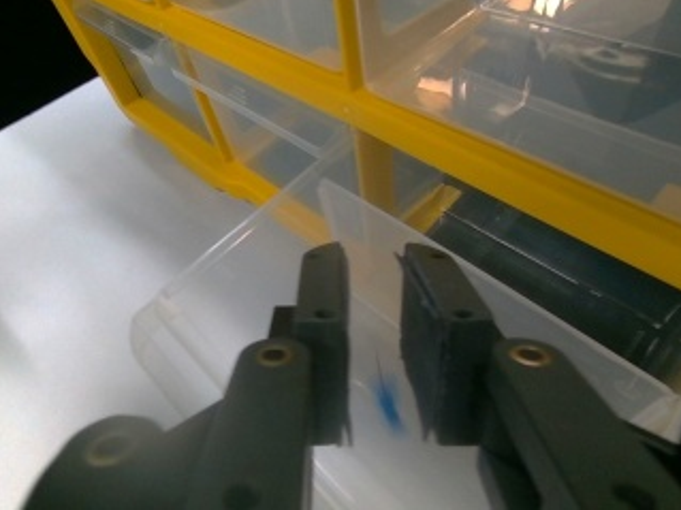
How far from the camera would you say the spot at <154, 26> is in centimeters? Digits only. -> 21.8
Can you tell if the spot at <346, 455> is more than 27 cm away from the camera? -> nope
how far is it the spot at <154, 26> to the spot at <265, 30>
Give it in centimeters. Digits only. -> 7.8
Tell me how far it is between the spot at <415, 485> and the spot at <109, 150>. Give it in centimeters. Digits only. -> 31.3
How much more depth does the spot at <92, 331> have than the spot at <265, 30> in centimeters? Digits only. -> 7.8
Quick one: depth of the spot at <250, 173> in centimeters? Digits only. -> 27.7
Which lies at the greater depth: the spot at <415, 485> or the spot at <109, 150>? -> spot at <109, 150>
